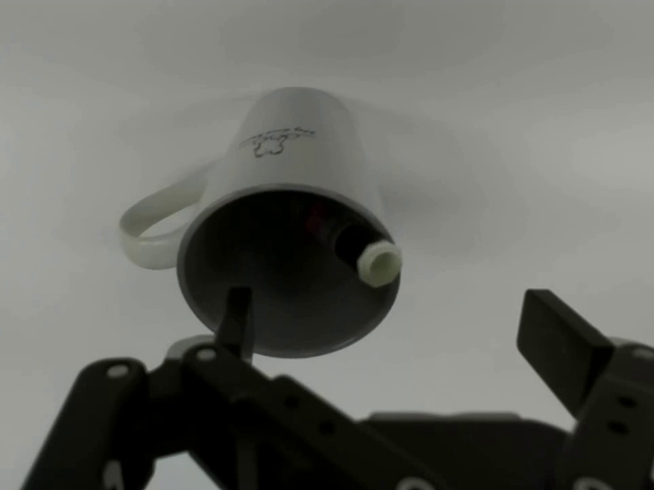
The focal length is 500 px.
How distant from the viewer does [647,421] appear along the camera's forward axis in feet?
0.295

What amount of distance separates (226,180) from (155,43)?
12.7cm

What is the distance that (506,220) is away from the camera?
0.333 m

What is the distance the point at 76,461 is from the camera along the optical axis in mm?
80

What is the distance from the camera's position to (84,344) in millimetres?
389

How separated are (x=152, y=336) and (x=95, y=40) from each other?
222 mm

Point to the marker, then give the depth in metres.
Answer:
(379, 265), 0.172 metres

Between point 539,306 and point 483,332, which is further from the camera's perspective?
point 483,332

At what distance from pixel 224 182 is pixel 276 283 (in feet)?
0.230

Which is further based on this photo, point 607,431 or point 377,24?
point 377,24

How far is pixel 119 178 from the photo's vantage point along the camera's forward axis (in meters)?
0.306

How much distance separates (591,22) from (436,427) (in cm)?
25.1

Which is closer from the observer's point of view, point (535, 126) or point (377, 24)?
point (377, 24)

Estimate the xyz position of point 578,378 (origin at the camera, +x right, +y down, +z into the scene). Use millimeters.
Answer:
(65, 34, 133)

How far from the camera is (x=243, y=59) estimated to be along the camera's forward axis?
0.876 ft

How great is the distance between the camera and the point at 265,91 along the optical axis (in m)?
0.278

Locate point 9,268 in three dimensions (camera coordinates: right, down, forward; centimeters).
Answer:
(-22.7, 1.7, 34.3)

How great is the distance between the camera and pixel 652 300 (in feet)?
1.232
